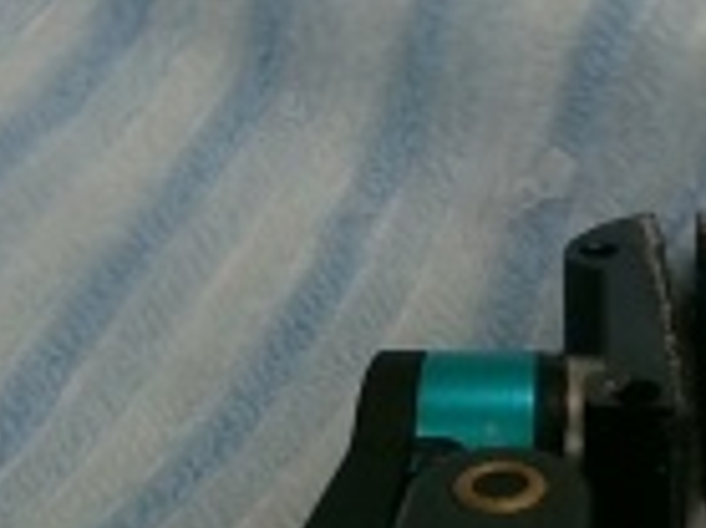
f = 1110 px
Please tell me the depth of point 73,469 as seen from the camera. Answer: In this image, the depth of point 73,469 is roughly 0.100 m.
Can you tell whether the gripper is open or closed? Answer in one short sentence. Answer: No, too little of the gripper is in view to tell.
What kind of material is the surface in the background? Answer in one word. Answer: Fabric
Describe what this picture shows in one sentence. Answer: A soft, fuzzy cloth with blue and whitish stripes fills most of the view, with part of a black mechanical device with a teal cylinder at the bottom right.
